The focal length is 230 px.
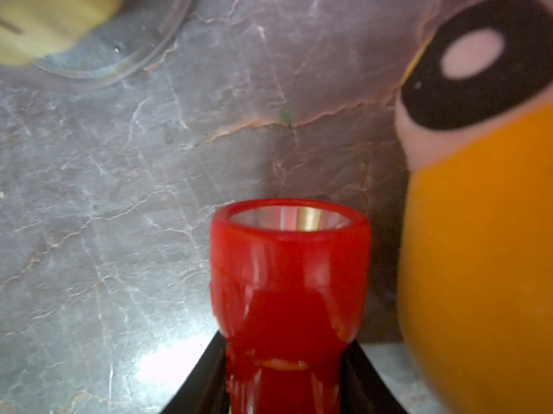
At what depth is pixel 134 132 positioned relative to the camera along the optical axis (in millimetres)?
97

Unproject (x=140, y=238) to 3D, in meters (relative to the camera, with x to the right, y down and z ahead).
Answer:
(-0.059, 0.013, 0.103)

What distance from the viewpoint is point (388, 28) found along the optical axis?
0.084 meters

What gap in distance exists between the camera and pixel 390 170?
0.295 feet

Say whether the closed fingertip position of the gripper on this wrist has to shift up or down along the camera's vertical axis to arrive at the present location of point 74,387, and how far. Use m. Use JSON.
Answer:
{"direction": "down", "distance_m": 0.032}

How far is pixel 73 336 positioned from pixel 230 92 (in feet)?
0.419

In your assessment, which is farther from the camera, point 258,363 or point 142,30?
point 142,30

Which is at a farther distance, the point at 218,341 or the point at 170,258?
the point at 170,258

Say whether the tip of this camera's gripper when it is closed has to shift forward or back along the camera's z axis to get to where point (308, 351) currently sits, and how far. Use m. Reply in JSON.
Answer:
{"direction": "back", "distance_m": 0.036}

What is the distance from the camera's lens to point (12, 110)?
0.101 metres

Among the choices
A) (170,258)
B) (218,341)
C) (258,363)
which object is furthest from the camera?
(170,258)

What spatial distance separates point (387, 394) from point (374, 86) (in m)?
0.092

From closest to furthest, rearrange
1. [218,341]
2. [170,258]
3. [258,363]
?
1. [258,363]
2. [218,341]
3. [170,258]

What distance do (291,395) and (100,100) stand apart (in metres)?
0.122

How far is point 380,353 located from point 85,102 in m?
0.159

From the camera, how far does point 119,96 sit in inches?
3.79

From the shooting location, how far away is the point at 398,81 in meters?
0.086

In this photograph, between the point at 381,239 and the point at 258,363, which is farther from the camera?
the point at 381,239

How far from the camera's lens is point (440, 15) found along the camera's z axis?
0.270 feet

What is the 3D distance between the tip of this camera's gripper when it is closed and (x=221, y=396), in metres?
0.031

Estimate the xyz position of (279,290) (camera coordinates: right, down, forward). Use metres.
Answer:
(0.001, 0.019, 0.056)

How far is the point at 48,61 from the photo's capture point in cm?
9.6

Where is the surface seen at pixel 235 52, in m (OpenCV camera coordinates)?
(-0.016, -0.056, 0.090)

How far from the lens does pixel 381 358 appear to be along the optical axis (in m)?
0.100

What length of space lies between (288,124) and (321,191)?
0.028m

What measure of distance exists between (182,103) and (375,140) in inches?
3.07

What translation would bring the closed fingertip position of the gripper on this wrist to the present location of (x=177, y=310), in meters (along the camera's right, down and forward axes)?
(-0.046, -0.006, 0.010)
